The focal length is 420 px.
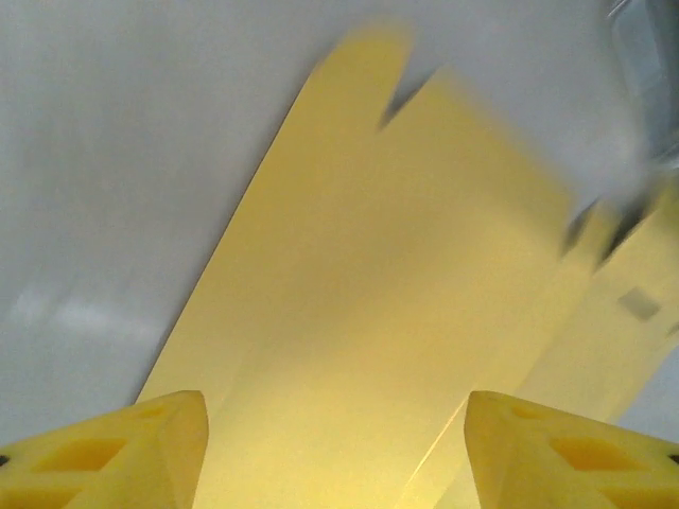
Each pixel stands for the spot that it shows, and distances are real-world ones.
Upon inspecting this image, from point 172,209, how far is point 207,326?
4.6 centimetres

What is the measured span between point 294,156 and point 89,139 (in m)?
0.061

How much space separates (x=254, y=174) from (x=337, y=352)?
0.088 metres

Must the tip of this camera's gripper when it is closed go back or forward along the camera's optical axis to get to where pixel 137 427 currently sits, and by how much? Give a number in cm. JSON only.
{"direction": "back", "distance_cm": 2.1}

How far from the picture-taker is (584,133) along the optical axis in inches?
7.62

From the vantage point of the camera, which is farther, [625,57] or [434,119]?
[625,57]

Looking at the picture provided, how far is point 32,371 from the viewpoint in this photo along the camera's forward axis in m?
0.134

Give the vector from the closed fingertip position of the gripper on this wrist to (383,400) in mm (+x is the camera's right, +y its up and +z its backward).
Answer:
(24, -37, -115)

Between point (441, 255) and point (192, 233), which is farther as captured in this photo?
point (441, 255)

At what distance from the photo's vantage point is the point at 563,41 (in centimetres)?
16.9

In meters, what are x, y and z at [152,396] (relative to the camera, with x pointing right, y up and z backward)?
(-0.068, -0.053, -0.155)

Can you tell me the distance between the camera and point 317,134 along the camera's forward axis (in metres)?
0.143

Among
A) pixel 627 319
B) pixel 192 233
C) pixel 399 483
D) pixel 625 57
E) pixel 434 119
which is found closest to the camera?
pixel 192 233

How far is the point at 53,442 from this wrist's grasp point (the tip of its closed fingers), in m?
0.053

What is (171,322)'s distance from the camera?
0.147m

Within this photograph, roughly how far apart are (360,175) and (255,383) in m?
0.094

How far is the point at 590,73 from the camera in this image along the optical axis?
18.2 cm

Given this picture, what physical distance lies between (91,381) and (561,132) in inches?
8.55

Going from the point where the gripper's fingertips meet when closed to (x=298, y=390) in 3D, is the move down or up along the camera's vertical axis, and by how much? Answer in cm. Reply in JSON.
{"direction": "down", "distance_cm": 2.4}

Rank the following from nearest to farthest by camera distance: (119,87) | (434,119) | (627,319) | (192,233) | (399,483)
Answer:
(119,87), (192,233), (434,119), (399,483), (627,319)

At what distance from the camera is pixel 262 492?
0.651 ft

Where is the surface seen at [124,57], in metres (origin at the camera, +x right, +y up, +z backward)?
(-0.057, 0.054, -0.113)

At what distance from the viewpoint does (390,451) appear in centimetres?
22.6

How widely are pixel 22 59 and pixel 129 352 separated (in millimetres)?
93

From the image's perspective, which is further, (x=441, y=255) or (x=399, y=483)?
(x=399, y=483)

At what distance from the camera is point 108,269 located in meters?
0.132

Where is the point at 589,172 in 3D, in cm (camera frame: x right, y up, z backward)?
(12.7, 4.2, -20.6)
